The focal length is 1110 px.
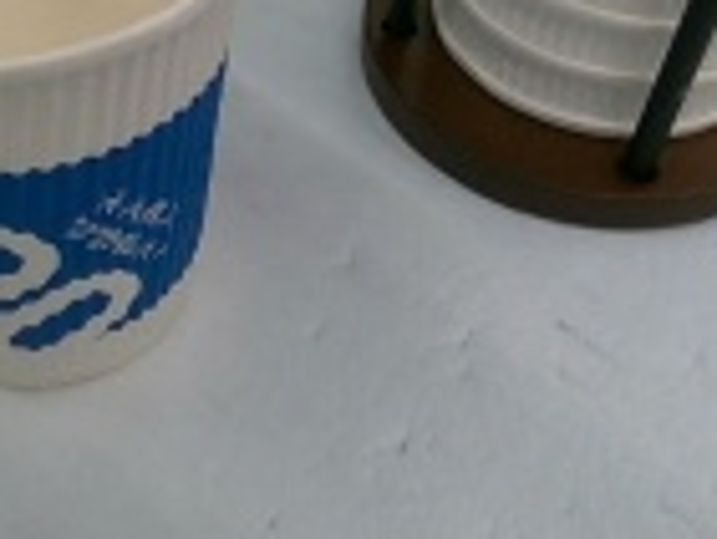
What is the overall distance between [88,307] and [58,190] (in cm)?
3.4

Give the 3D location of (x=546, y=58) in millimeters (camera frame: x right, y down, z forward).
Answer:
(38, -44, 232)

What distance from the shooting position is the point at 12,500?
0.626ft

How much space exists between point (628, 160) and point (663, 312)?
32 mm

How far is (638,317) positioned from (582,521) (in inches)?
1.86

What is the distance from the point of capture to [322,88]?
0.861 feet

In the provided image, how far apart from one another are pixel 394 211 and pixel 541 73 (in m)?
0.043

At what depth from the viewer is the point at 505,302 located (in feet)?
0.753

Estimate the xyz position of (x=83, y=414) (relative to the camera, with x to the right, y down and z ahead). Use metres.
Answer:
(-0.051, 0.026, 0.203)

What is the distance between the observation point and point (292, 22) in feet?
0.906

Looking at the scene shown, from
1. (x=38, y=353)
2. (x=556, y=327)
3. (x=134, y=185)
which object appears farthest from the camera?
(x=556, y=327)

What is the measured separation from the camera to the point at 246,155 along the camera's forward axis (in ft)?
0.809

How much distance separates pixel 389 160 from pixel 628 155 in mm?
51

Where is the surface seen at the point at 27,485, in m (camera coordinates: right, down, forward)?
(-0.058, 0.038, 0.193)

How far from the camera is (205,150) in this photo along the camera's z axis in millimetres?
181

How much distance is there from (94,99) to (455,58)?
0.123 m

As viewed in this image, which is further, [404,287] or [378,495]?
[404,287]

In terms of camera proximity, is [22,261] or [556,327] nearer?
[22,261]

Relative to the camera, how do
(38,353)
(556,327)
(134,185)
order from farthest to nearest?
(556,327) > (38,353) > (134,185)

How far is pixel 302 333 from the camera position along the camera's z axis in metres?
0.219

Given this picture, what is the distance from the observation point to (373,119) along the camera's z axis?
0.845 ft

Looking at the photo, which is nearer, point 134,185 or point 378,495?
point 134,185

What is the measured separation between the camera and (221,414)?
206mm
